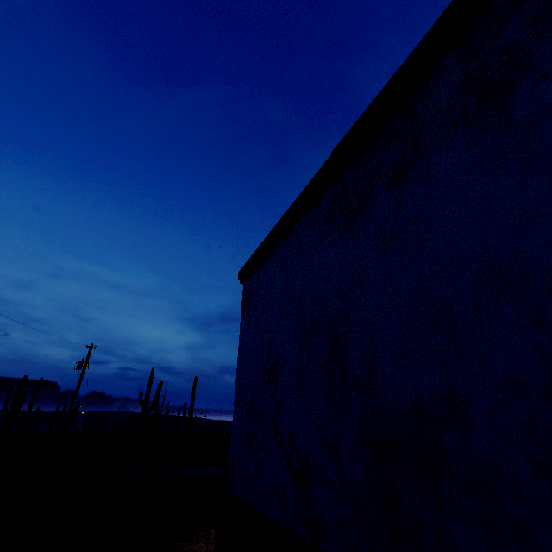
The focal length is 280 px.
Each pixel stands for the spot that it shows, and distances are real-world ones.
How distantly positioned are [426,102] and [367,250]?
117 centimetres

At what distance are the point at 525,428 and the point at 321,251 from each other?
2079 mm

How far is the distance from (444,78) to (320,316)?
2079 mm

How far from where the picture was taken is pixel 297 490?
2.40 metres

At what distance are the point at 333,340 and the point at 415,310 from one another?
0.85m

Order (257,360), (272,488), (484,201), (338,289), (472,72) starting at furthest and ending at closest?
(257,360), (272,488), (338,289), (472,72), (484,201)

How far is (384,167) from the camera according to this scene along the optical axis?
7.63ft

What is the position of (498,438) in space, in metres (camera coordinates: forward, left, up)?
(1.22, -0.99, -0.72)

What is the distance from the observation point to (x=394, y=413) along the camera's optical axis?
1714 mm

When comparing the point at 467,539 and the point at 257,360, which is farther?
the point at 257,360

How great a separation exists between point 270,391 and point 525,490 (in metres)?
2.46

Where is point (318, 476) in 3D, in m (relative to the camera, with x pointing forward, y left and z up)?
(2.20, -0.34, -1.60)

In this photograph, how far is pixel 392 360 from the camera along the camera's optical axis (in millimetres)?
1818

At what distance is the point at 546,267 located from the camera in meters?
1.21

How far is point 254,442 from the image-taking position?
131 inches

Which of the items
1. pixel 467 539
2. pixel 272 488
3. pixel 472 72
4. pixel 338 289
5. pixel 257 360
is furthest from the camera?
pixel 257 360

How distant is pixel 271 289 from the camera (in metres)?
3.94

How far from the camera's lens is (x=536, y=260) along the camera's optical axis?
124 centimetres

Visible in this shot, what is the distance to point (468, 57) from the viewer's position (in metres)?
1.81

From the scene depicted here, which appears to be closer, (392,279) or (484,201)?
(484,201)

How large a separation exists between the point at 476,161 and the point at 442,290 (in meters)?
0.77

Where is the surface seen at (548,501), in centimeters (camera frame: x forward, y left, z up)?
(104, -103, -85)

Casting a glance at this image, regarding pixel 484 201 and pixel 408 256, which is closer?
pixel 484 201
